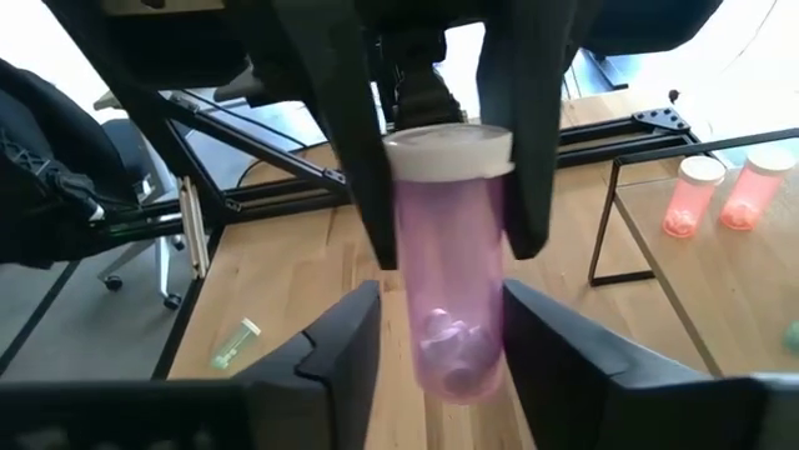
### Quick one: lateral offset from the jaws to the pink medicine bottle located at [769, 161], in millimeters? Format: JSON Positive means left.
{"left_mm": -237}

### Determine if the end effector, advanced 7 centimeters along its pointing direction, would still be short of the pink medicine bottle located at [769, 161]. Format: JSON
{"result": true}

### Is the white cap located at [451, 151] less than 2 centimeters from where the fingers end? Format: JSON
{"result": false}

